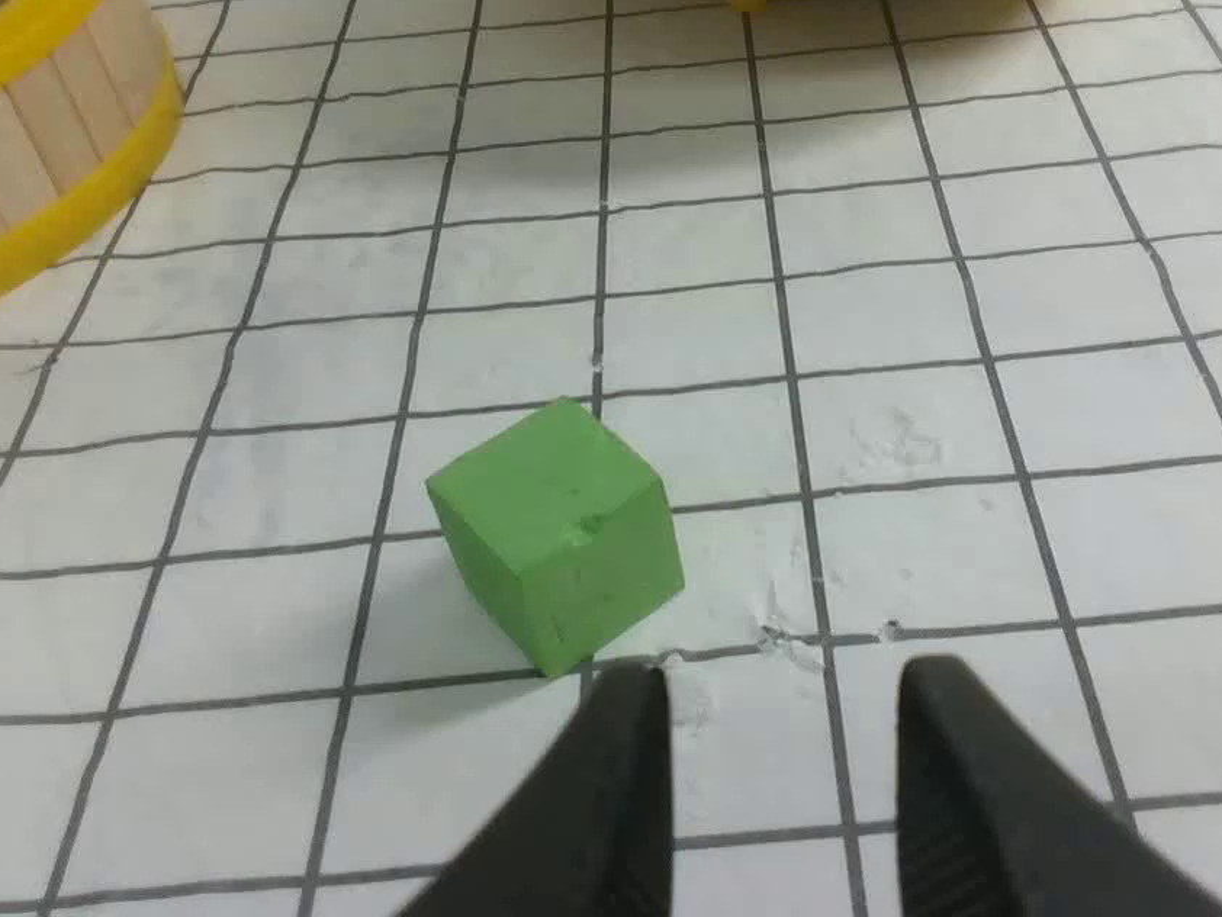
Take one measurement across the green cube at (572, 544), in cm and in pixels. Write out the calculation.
Actual span: about 4.7 cm
Opposite edges: (493, 436), (632, 626)
Apparent span = sqrt((632 - 493)^2 + (626 - 436)^2) = 235 px
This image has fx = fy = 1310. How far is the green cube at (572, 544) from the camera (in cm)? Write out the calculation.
Depth = focal length * actual span / apparent span = 1310 * 4.7 / 235 = 26.2 cm
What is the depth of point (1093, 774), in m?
0.234
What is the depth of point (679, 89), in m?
0.421
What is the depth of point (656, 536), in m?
0.255
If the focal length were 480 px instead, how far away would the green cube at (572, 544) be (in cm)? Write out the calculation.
Depth = focal length * actual span / apparent span = 480 * 4.7 / 235 = 9.6 cm
